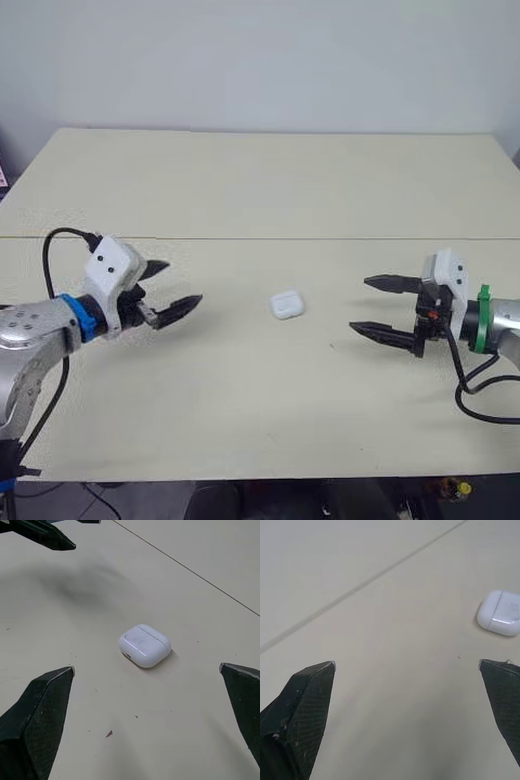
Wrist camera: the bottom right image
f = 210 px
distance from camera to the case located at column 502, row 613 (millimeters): 204
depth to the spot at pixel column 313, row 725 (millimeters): 72
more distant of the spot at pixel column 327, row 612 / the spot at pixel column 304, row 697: spot at pixel column 327, row 612
